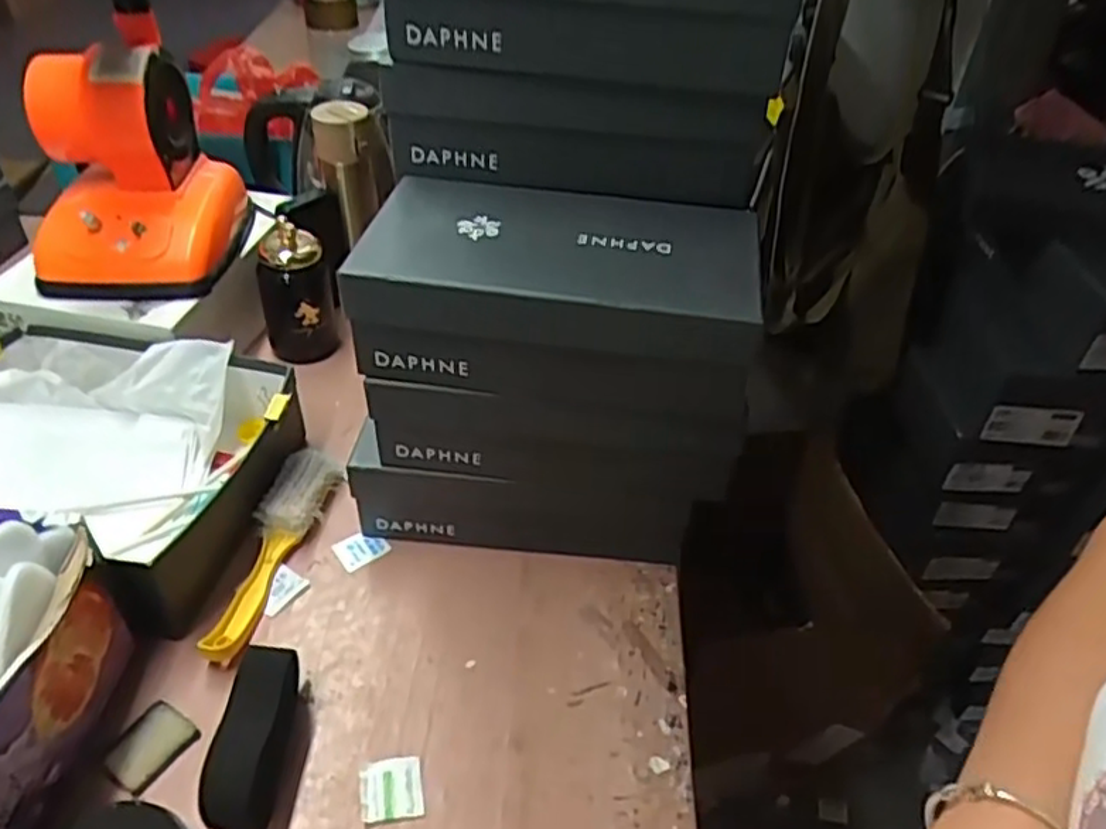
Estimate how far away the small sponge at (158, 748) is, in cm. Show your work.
Edges: (114, 782), (183, 713)
Physical span parallel to the image plane ~ 7.2 cm
Span in pixels = sqrt((183 - 114)**2 + (782 - 713)**2) = 98 px
Focal length ~ 820 px
Depth = focal length * physical span / span in pixels = 820 * 7.2 / 98 = 60.2 cm
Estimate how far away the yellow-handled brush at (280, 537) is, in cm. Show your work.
Edges: (324, 452), (205, 658)
Physical span parallel to the image plane ~ 21.2 cm
Span in pixels = sqrt((324 - 205)**2 + (658 - 452)**2) = 238 px
Depth = focal length * physical span / span in pixels = 820 * 21.2 / 238 = 73.0 cm
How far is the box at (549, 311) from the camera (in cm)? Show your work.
Edges: (339, 269), (761, 320)
Physical span parallel to the image plane ~ 33.2 cm
Span in pixels = sqrt((761 - 339)**2 + (320 - 269)**2) = 425 px
Depth = focal length * physical span / span in pixels = 820 * 33.2 / 425 = 64.1 cm
